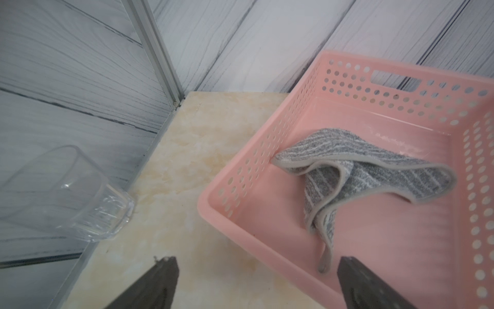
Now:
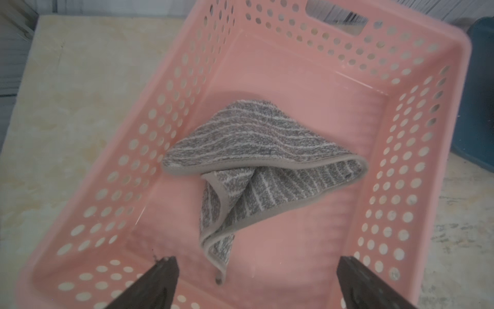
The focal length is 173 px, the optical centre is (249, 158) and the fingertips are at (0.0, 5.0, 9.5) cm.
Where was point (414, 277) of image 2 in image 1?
out of view
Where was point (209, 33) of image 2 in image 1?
[303, 95]
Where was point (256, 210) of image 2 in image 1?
[365, 187]
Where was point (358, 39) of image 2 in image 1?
[415, 93]
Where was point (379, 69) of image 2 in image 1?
[437, 114]
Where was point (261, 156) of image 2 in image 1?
[358, 154]
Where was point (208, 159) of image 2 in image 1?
[312, 156]
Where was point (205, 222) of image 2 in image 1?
[316, 199]
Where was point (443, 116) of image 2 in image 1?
out of view
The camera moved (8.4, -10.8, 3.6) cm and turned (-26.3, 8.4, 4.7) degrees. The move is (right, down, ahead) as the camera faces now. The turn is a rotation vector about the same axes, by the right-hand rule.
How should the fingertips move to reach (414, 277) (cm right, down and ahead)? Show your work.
In image 1: out of view, so can't triangulate
Depth by eye ~ 12.5 cm
Right of the camera ~ 12.0 cm
Down from the camera ~ 8.1 cm
Offset = (right, down, depth) - fingertips = (12.0, 8.1, 12.5) - (0.0, 5.0, 9.5) = (12.0, 3.1, 3.0) cm
If I closed now, would that point be between the fingertips? no
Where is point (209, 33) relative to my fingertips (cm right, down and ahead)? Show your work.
In image 1: (303, 95)
Lens distortion: small
Corrected for the turn = (303, 95) rotated by (26.3, -8.4, -4.7) degrees = (279, -23)
Disparity in x = 279 - 209 = 70 px
Pixels from centre = 279 - 249 = 30 px
Depth = (focal length * move right - pixels from centre * move ahead) / disparity = (173 * 8.4 - 30 * 3.6) / 70 = (1453.2 - 108) / 70 = 1345.2 / 70 = 19.2 cm
Right of the camera ~ -4.5 cm
Down from the camera ~ -13.0 cm
Offset = (right, down, depth) - fingertips = (-4.5, -13.0, 19.2) - (0.0, 5.0, 9.5) = (-4.5, -18.0, 9.7) cm
If I closed now, would that point be between the fingertips? no
